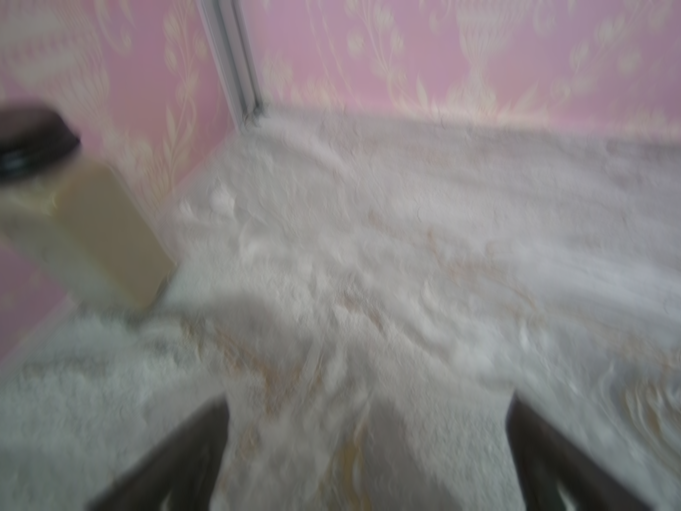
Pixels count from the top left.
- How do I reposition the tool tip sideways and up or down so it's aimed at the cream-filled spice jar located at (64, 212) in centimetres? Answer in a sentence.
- The horizontal and vertical correction to target the cream-filled spice jar located at (64, 212) is 13.5 centimetres left and 4.4 centimetres up.
